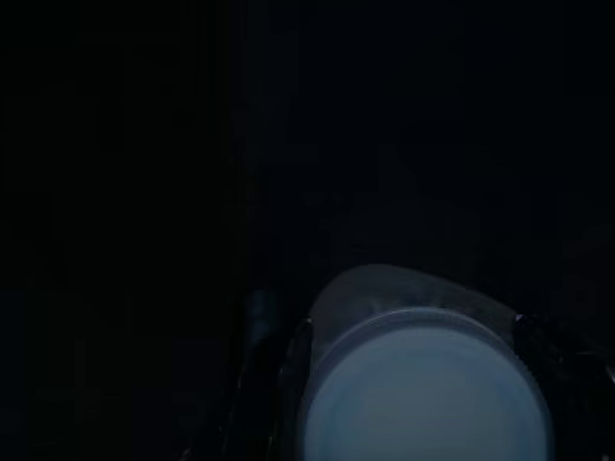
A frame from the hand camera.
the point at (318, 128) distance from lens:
587 mm
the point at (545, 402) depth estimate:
79 mm
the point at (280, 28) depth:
573 mm
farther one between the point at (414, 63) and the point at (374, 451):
the point at (414, 63)
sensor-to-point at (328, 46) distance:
580 mm
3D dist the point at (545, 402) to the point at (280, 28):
539 mm
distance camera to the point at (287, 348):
89 mm
